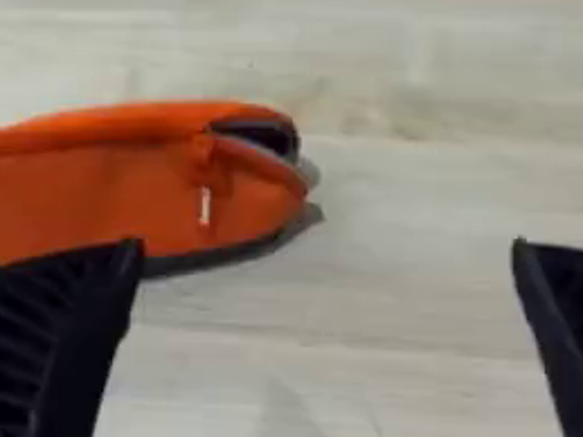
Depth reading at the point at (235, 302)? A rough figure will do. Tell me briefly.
19 inches.

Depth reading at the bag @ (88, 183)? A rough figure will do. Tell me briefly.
17 inches.

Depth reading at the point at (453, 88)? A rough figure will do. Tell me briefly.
21 inches.

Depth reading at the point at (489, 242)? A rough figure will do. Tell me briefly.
19 inches.

